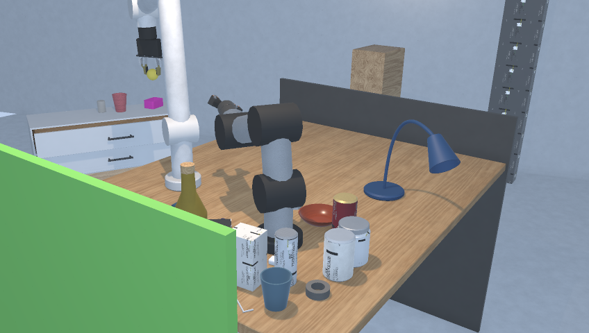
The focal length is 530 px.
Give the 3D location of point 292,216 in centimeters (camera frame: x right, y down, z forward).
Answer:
(-0.6, 13.0, 139.4)

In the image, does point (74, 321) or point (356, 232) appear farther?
point (356, 232)

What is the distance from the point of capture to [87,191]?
2.624 ft

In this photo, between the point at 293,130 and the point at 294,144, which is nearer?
the point at 293,130

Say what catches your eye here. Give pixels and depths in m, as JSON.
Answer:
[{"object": "can", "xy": [339, 254], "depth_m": 1.238}, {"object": "bowl", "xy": [317, 214], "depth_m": 1.593}, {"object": "cup", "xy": [276, 291], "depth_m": 1.126}, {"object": "box", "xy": [250, 255], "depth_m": 1.191}]

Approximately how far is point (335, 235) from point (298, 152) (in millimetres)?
913

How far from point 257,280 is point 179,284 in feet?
1.681

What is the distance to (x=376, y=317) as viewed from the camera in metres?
2.435

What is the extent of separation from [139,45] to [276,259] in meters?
1.100

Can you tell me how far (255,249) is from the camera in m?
1.195

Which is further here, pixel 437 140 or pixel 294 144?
pixel 294 144

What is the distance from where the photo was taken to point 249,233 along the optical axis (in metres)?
1.207

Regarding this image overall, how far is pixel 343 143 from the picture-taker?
2.259m

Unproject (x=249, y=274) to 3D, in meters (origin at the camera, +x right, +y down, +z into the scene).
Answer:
(-0.102, 0.246, 1.209)

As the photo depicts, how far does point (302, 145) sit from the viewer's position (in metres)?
2.220

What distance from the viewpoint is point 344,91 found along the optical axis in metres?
2.388

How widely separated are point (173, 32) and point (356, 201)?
2.501 feet

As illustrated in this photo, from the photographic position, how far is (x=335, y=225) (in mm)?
1441
